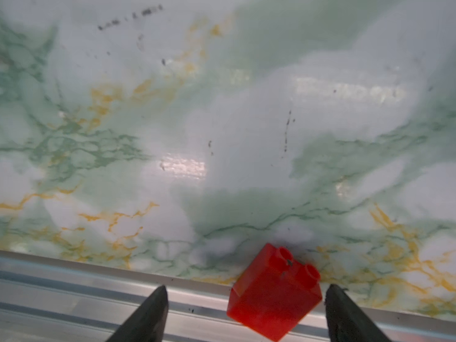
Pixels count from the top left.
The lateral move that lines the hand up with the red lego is 1.5 cm to the right.
